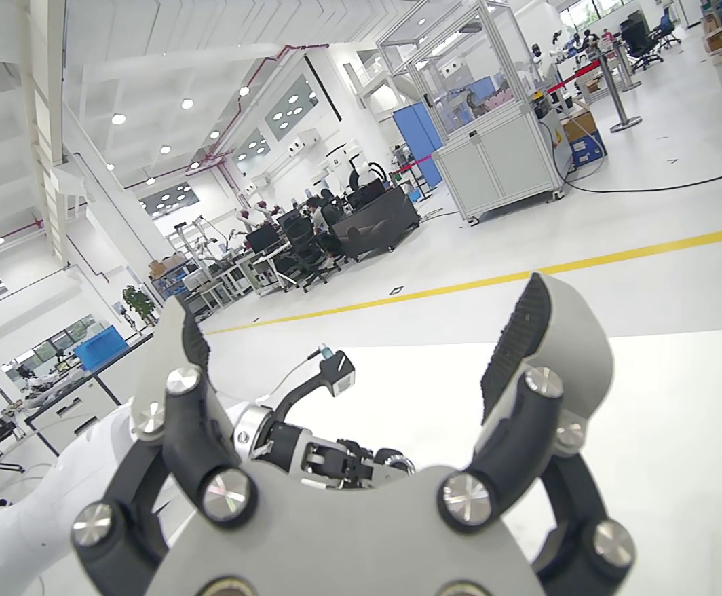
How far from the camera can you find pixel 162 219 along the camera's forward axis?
18.026 feet

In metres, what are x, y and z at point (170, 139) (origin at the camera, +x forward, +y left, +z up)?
(5.305, 3.345, 2.829)

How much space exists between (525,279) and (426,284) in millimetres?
824

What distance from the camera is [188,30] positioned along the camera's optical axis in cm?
326.8

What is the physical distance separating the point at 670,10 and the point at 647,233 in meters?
6.668

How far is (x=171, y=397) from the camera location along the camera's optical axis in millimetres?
80

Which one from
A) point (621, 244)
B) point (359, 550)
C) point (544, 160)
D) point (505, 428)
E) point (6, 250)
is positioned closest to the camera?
point (359, 550)

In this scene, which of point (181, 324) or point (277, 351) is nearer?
point (181, 324)

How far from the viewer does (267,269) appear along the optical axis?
16.510ft

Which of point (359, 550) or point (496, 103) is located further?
point (496, 103)

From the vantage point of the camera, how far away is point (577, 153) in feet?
10.364

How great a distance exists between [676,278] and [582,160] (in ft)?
7.666

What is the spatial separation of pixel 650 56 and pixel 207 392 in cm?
818.1

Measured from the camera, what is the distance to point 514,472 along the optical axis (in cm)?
6.8

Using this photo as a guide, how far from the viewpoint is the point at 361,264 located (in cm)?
427.1

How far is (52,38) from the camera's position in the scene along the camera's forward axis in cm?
224.1

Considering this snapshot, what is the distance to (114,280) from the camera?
5.416 metres

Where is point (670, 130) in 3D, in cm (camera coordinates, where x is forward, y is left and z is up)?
(271.9, -273.0, 146.0)

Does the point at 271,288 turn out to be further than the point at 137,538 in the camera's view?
Yes

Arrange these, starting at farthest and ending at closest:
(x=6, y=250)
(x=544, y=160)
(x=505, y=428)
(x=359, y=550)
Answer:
1. (x=6, y=250)
2. (x=544, y=160)
3. (x=505, y=428)
4. (x=359, y=550)

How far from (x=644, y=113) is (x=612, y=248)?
9.853ft

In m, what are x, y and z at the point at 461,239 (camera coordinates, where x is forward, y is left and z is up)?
(3.178, -1.002, 0.573)

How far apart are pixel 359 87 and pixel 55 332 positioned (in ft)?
22.676
